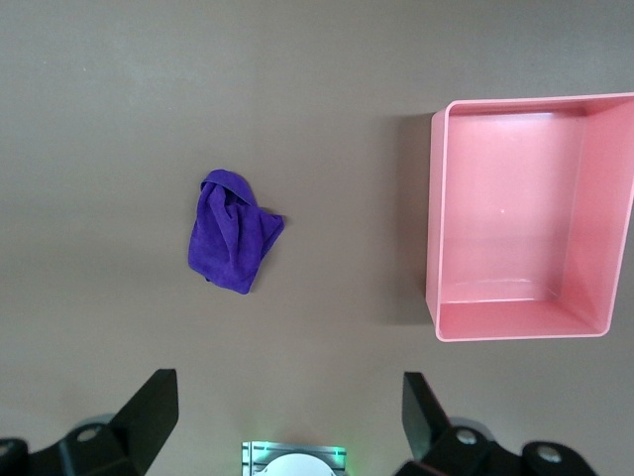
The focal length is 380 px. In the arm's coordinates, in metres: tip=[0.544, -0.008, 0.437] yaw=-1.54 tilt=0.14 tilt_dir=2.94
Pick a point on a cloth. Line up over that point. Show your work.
Cloth: pixel (234, 233)
Where the gripper would land: (318, 205)
Gap right in the picture ~ -0.120 m
Gap up in the picture ~ -0.030 m
Picture right, in the arm's axes = (cos(yaw), sin(yaw)) = (cos(-1.54), sin(-1.54)) = (0.031, -1.000)
Picture up, in the arm's axes = (-sin(yaw), cos(yaw)) = (1.000, 0.031)
Move = gap right * picture right + gap up * picture up = -0.120 * (0.031, -1.000) + (-0.030) * (1.000, 0.031) = (-0.034, 0.119) m
Target = tip + move = (0.544, -0.008) + (-0.034, 0.119) = (0.510, 0.111) m
Length of the move = sqrt((-0.034)**2 + 0.119**2) = 0.124 m
Lined up before the move (within 0.02 m)? 0.124 >= 0.02, so no
